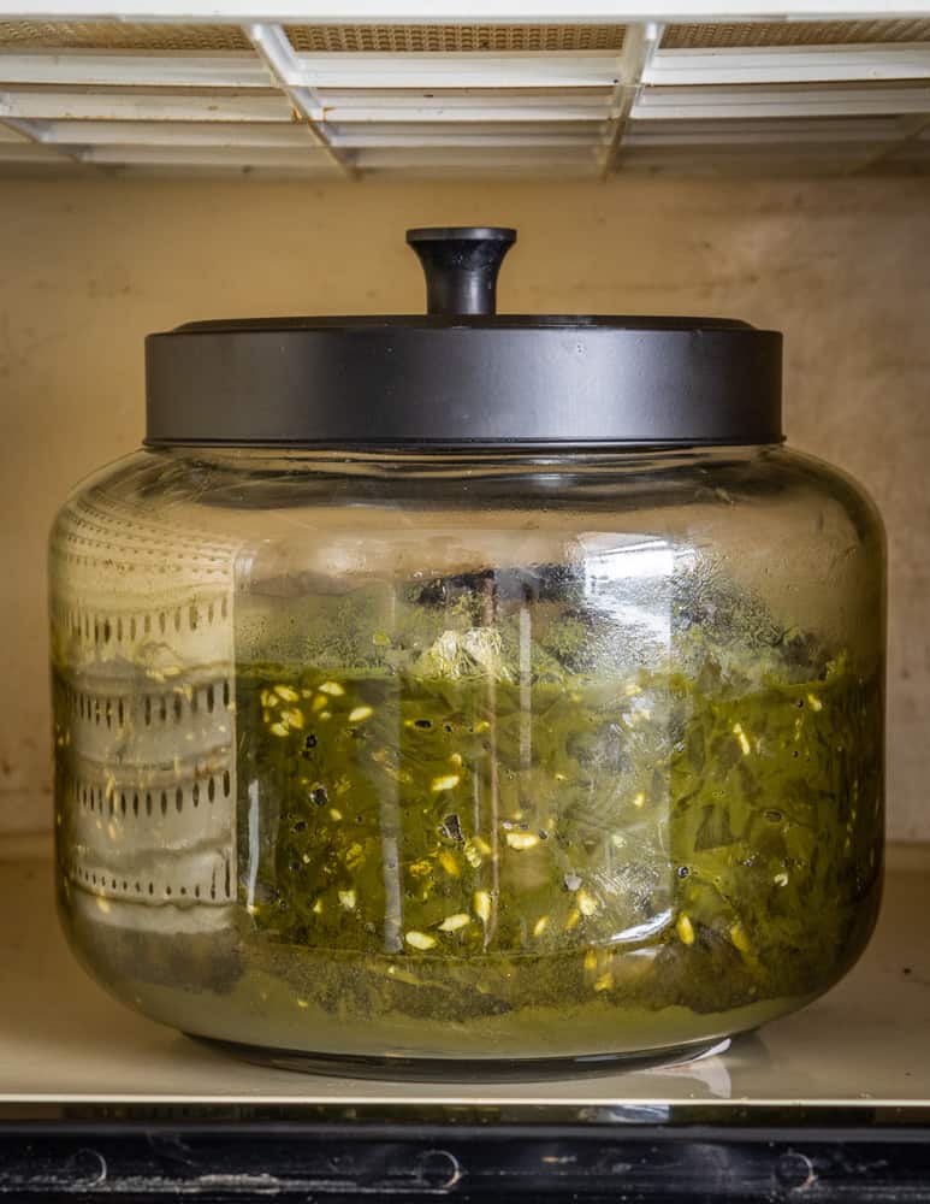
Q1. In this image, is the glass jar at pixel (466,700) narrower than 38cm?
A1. yes

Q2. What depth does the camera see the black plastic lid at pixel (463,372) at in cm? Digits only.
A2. 75.9

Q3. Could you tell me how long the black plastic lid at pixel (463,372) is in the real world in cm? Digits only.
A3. 18.1

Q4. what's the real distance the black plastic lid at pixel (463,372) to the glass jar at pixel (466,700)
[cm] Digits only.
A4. 9.3

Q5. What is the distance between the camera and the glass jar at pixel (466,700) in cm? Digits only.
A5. 75.8

